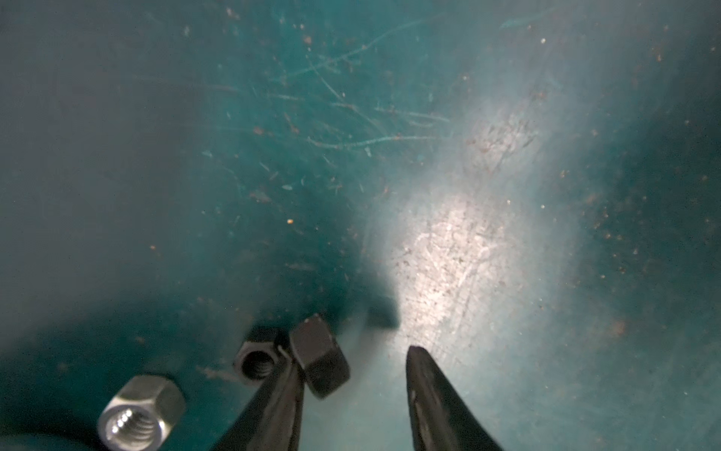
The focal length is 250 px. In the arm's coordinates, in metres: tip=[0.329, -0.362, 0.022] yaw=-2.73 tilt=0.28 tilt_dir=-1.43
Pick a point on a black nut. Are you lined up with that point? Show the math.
Black nut: pixel (314, 346)
Where the gripper would land: (355, 345)
Offset right in the image ≈ -0.015 m
Offset up in the image ≈ 0.010 m
Image right, in the arm's axes = (cos(yaw), sin(yaw)) = (cos(-2.73), sin(-2.73)) = (-0.916, -0.400)
Image up, in the arm's axes = (-sin(yaw), cos(yaw)) = (0.400, -0.916)
Move = offset right × image right + offset up × image up = -0.015 × (-0.916, -0.400) + 0.010 × (0.400, -0.916) = (0.018, -0.003) m
Target = tip + move = (0.329, -0.362) + (0.018, -0.003) = (0.347, -0.365) m
Length of the move = √(0.018² + (-0.003)²) = 0.018 m
Lined up (within 0.02 m)? 0.018 < 0.02, so yes
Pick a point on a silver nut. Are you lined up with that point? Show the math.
Silver nut: pixel (139, 418)
Where the gripper would land: (355, 345)
Offset right in the image ≈ -0.085 m
Offset up in the image ≈ -0.022 m
Image right, in the arm's axes = (cos(yaw), sin(yaw)) = (cos(-2.73), sin(-2.73)) = (-0.916, -0.400)
Image up, in the arm's axes = (-sin(yaw), cos(yaw)) = (0.400, -0.916)
Move = offset right × image right + offset up × image up = -0.085 × (-0.916, -0.400) + (-0.022) × (0.400, -0.916) = (0.069, 0.054) m
Target = tip + move = (0.329, -0.362) + (0.069, 0.054) = (0.398, -0.308) m
Length of the move = √(0.069² + 0.054²) = 0.088 m
Lined up (within 0.02 m)? 0.088 ≥ 0.02, so no
